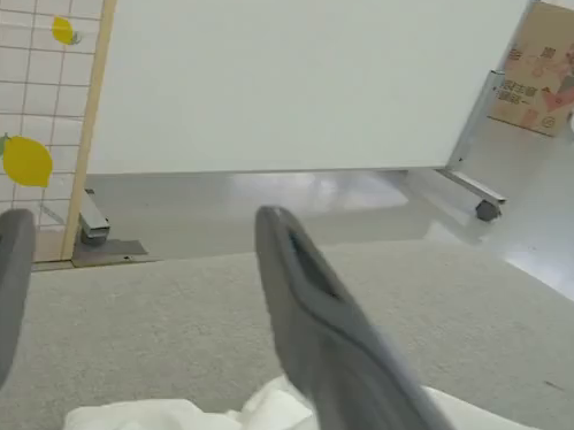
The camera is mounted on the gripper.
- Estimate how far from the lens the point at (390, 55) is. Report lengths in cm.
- approx. 142.5 cm
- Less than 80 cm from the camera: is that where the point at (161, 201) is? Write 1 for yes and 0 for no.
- 0
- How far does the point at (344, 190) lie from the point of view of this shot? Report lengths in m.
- approx. 1.663 m
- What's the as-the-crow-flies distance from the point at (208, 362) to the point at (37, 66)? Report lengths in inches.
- approx. 22.7 in
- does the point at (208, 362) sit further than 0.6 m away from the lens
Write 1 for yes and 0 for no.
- 0
